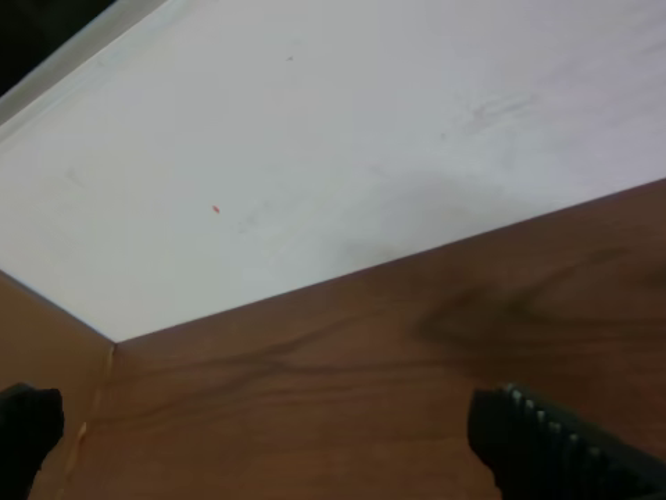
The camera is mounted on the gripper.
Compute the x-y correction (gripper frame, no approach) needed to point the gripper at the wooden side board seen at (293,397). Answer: Right: 2.9 centimetres; down: 29.4 centimetres.
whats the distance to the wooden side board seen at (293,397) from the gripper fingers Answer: ~42.5 centimetres.
